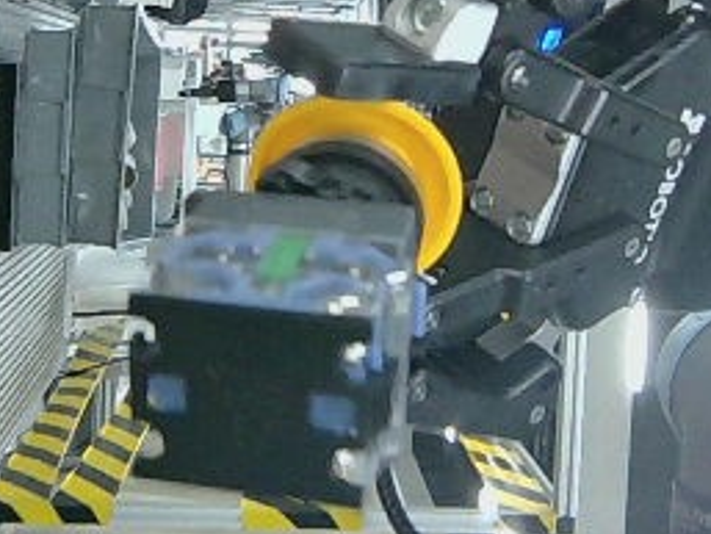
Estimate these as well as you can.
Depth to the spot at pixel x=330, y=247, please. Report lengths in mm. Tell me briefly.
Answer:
The spot at pixel x=330, y=247 lies at roughly 277 mm from the camera.
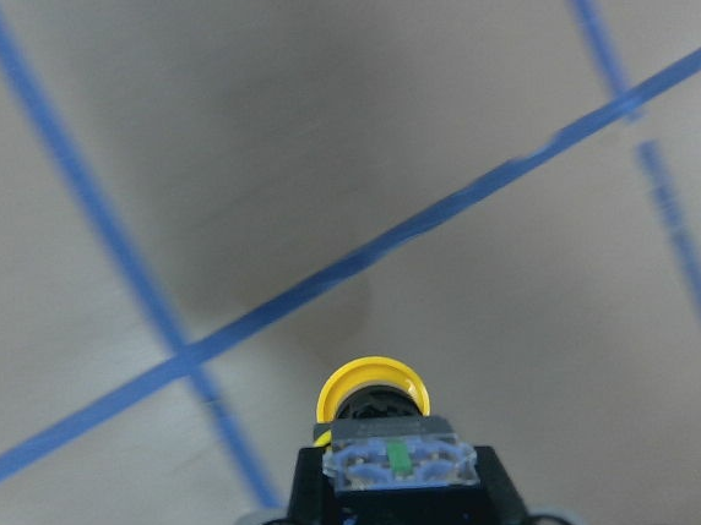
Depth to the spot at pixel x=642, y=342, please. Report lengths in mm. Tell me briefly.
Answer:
The spot at pixel x=642, y=342 lies at roughly 298 mm from the camera.
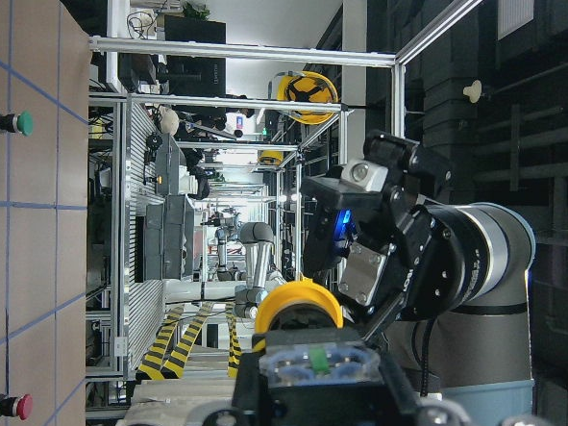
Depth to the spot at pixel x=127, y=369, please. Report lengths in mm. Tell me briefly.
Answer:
The spot at pixel x=127, y=369 lies at roughly 1741 mm from the camera.
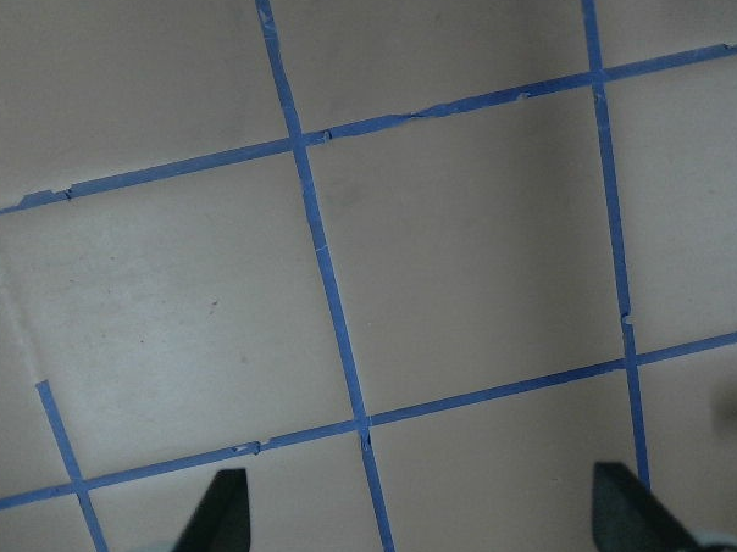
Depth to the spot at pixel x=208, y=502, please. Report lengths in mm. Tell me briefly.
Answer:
The spot at pixel x=208, y=502 lies at roughly 127 mm from the camera.
